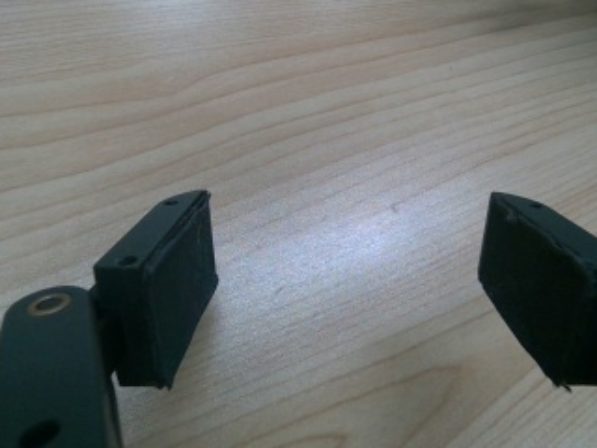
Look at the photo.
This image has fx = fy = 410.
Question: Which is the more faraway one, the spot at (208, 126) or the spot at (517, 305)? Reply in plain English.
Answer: Between the spot at (208, 126) and the spot at (517, 305), the greater distance from the camera belongs to the spot at (208, 126).

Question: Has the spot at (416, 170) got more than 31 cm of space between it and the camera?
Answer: No.

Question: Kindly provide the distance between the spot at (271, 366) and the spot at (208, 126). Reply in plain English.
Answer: The straight-line distance between the spot at (271, 366) and the spot at (208, 126) is 8.2 cm.

